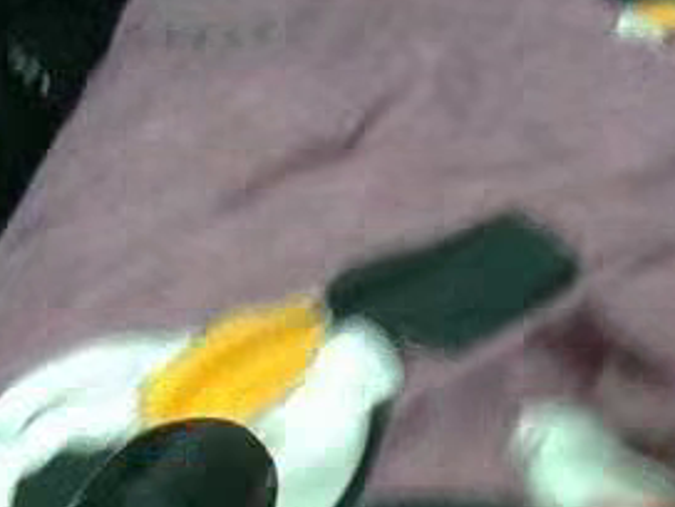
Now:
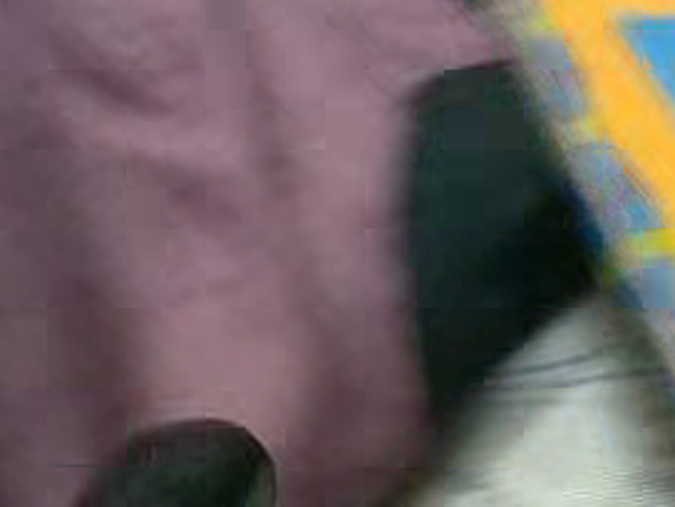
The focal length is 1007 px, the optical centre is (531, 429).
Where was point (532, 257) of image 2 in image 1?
out of view
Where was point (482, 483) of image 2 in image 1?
out of view
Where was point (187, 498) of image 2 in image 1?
on the gripper
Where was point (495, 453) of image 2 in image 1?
out of view
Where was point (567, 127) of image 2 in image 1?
out of view
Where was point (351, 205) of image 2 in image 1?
out of view
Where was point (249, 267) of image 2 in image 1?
out of view
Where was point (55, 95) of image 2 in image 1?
out of view
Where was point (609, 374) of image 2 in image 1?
out of view
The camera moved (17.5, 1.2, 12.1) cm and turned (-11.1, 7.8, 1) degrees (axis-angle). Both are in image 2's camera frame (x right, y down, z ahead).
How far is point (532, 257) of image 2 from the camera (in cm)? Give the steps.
In image 1: out of view, so can't triangulate
Estimated depth ~ 15.7 cm
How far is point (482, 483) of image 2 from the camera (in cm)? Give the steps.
In image 1: out of view, so can't triangulate
Estimated depth ~ 15.3 cm
